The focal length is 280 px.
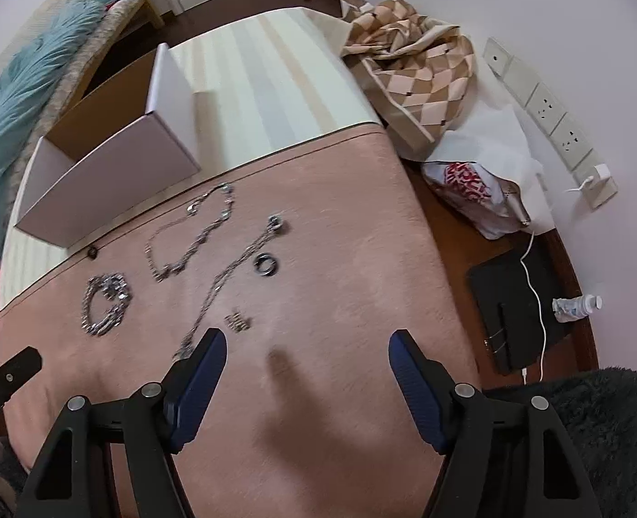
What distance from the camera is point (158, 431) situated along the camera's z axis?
0.178ft

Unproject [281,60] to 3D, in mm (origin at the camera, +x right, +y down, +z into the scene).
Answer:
(-35, -202, 232)

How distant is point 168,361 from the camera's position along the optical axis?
156mm

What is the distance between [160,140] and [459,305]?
0.610m

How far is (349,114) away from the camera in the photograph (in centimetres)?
19.6

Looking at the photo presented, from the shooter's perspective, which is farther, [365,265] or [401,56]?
[401,56]

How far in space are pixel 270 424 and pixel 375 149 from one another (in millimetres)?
189

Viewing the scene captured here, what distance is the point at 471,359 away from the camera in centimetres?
14.1

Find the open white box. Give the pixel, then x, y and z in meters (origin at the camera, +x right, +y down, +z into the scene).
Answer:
(117,174), at (-0.145, -0.062, 0.160)

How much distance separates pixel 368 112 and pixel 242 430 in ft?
0.779

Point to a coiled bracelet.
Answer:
(106, 299)

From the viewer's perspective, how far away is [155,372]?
0.509 feet

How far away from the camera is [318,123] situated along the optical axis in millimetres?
197

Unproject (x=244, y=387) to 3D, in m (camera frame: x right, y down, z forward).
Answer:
(-0.043, 0.075, 0.147)

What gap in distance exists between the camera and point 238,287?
0.166 m

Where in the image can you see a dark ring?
(266,264)

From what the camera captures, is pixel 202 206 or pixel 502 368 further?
pixel 502 368

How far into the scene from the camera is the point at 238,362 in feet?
0.499

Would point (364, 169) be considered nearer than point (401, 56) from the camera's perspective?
Yes

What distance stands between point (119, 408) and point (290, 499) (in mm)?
125

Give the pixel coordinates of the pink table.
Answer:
[354, 269]
